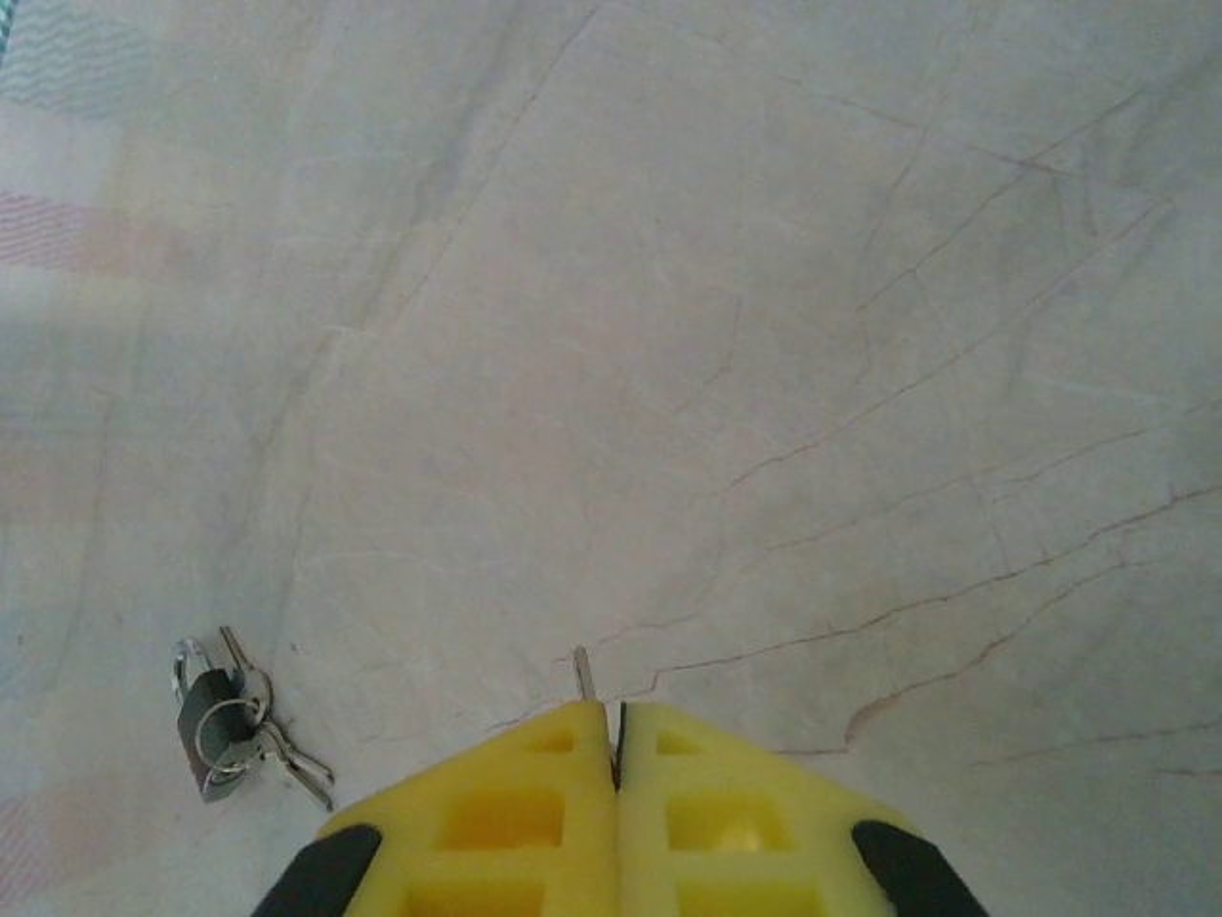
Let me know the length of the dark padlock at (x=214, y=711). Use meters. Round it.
0.05 meters
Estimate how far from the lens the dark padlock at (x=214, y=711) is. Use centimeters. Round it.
23 centimeters
